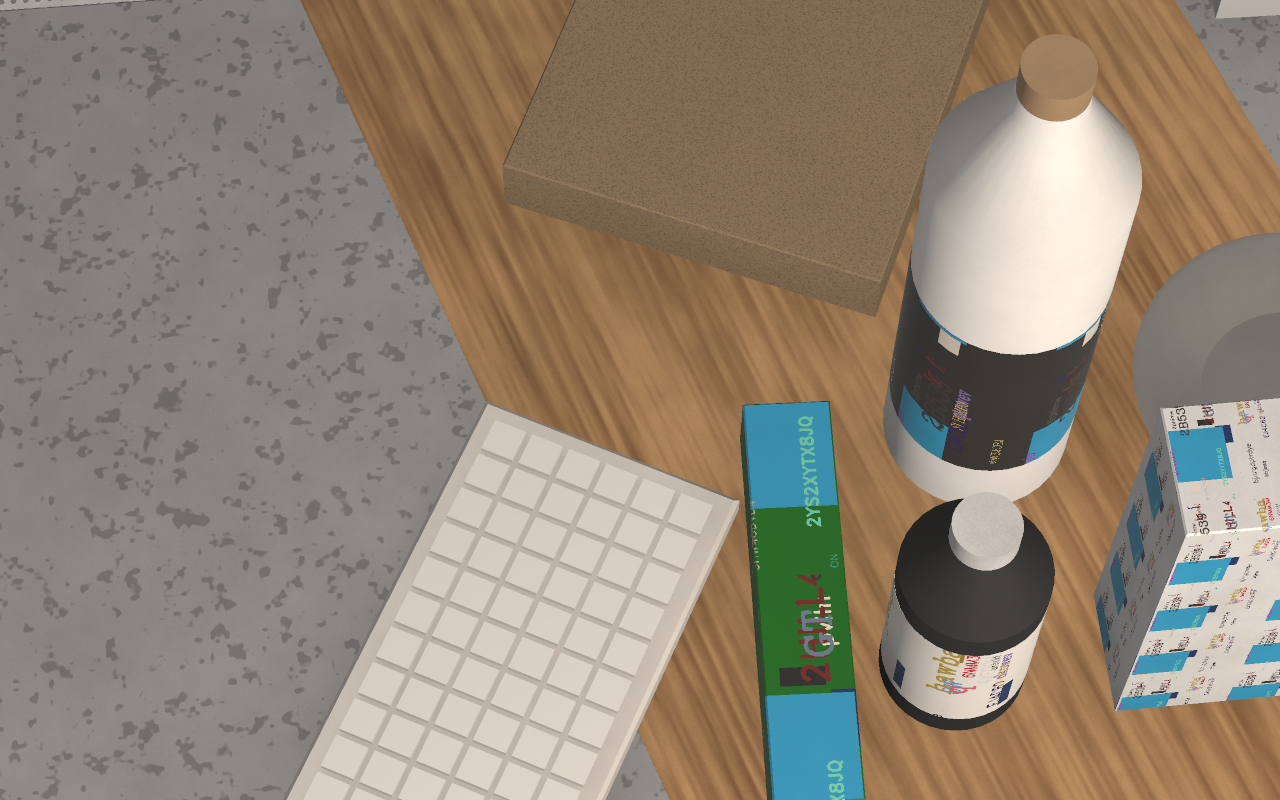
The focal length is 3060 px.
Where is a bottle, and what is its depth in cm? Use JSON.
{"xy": [1009, 277], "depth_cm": 124.3}
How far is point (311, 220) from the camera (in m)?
1.506
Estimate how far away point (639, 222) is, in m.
1.481
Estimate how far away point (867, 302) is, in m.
1.472
